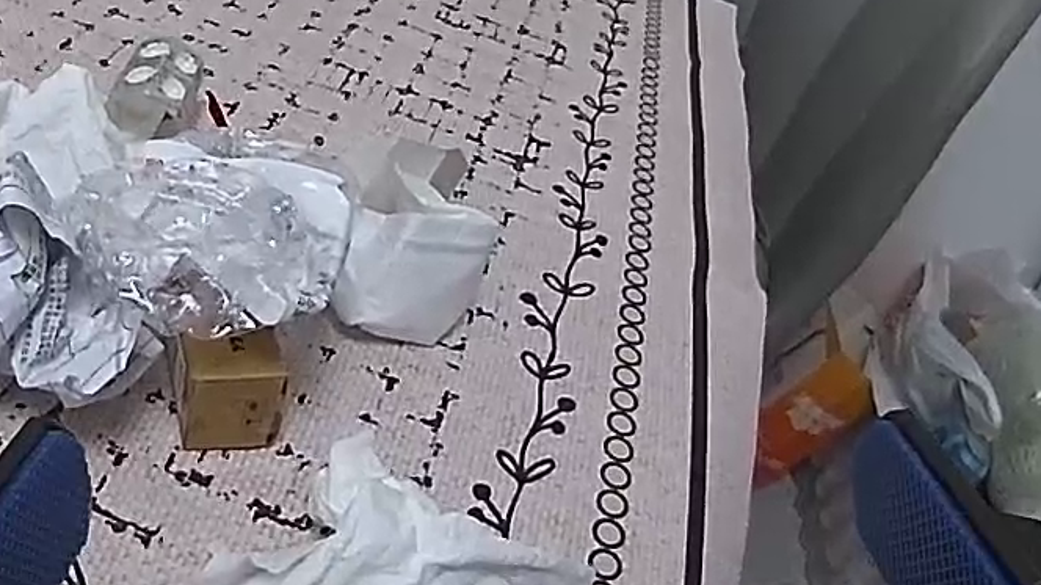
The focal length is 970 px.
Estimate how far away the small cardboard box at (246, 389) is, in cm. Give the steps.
Real size ≈ 2.9 cm
Opposite edges: (175, 397), (286, 386)
Apparent size = √((286 - 175)² + (397 - 386)²) = 112 px
Depth = focal length · real size / apparent size = 970 · 2.9 / 112 = 25.1 cm
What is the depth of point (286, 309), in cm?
23.0
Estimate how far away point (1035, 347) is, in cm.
99.2
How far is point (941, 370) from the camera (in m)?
1.052
